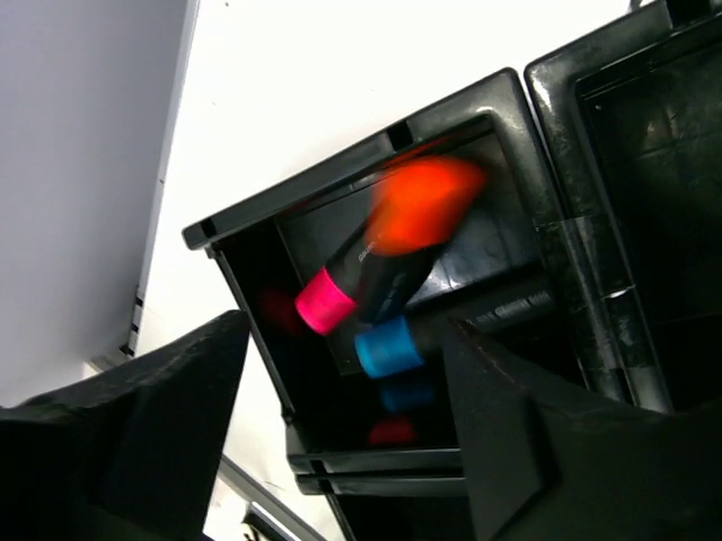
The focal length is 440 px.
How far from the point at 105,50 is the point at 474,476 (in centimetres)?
28.7

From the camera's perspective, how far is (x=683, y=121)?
0.16 m

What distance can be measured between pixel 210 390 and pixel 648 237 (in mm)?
173

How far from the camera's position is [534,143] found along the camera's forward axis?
0.376ft

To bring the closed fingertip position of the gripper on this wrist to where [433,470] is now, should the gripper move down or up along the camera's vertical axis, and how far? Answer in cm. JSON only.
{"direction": "down", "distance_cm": 5.6}

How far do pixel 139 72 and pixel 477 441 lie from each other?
28.7 cm

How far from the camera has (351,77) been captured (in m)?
0.21

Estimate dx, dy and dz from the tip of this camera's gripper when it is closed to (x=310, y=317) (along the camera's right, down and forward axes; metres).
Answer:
(-0.021, 0.006, 0.090)

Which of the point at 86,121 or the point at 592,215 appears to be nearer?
the point at 592,215

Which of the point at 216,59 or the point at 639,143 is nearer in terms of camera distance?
the point at 639,143

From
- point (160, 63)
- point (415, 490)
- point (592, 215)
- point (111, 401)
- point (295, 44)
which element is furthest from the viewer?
point (160, 63)

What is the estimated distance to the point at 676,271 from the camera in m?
0.18

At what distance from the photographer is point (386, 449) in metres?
0.17

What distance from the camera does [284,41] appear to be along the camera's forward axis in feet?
0.73

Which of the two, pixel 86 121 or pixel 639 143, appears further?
pixel 86 121

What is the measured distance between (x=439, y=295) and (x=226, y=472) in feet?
0.81

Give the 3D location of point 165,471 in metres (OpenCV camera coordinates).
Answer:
(-0.041, 0.041, 0.092)

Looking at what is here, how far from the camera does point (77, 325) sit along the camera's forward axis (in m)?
0.35

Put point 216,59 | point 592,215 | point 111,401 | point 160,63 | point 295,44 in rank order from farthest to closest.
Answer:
point 160,63 > point 216,59 > point 295,44 > point 592,215 > point 111,401

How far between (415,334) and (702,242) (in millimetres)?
123

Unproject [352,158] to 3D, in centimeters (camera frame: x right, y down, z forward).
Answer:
(-0.3, -3.7, 13.9)

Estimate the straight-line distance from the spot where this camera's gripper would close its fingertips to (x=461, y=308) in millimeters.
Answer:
80

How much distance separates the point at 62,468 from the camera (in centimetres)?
6.1

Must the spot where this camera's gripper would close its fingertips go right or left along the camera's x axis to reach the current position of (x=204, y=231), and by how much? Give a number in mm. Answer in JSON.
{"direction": "left", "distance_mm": 57}

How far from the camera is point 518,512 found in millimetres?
80

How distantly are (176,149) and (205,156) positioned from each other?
0.03 metres

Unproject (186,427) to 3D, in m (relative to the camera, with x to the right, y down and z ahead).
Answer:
(-0.041, 0.036, 0.103)
